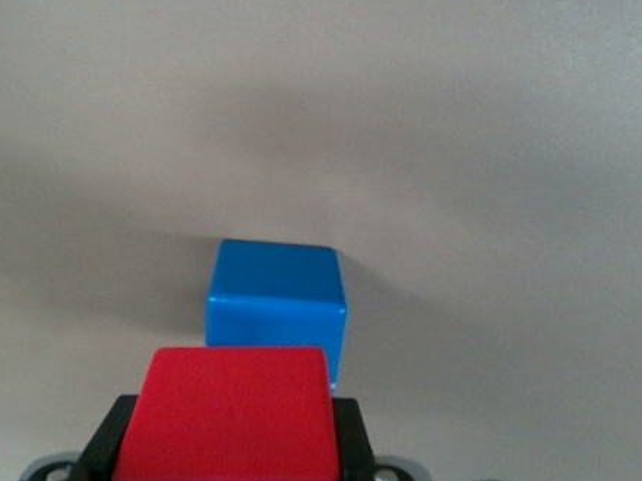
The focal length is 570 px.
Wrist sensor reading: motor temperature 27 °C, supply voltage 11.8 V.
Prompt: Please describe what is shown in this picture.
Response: The picture shows a red block between dark gripper parts in the foreground, with a blue cube just beyond it against a plain greyish surface.

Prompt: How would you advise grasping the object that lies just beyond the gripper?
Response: Gently, by two opposite sides

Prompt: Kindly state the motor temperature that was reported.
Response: The reported motor temperature is 27 °C.

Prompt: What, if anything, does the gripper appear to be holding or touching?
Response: A red block

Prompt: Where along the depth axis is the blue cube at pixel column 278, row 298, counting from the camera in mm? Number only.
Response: 203

